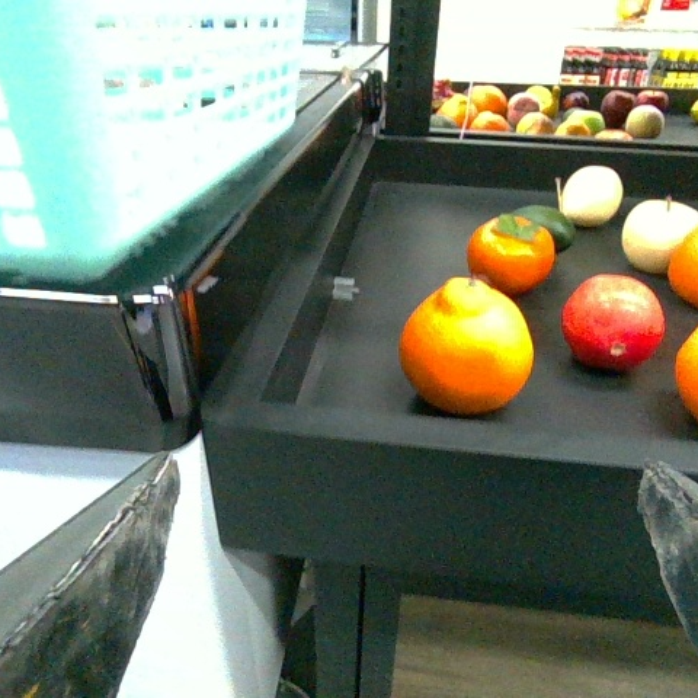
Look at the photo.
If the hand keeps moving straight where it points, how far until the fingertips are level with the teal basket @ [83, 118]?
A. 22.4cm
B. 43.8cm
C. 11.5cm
C
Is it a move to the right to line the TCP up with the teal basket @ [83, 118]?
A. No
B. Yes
A
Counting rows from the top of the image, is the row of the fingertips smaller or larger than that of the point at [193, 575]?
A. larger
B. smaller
B
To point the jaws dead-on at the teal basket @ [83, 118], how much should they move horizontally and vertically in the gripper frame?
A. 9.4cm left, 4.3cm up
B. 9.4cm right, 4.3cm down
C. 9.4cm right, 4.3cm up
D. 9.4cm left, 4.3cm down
A
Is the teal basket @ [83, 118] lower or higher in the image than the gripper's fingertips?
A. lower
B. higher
B
